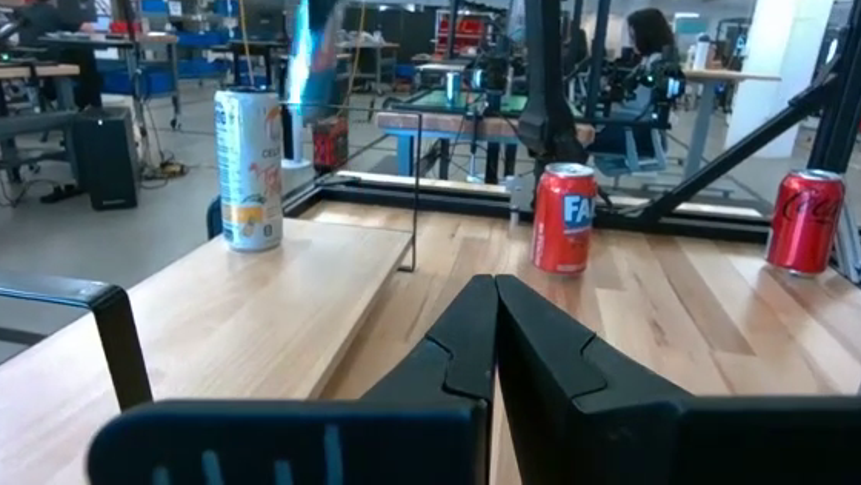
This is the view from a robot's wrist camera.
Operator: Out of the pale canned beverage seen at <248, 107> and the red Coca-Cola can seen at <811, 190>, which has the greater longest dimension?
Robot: Going with the pale canned beverage.
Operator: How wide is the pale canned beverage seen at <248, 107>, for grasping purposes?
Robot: 5.5 cm
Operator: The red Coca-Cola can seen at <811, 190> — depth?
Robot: The depth is 58.2 cm.
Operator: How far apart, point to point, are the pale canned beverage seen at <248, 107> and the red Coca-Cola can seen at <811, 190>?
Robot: Around 62.5 cm.
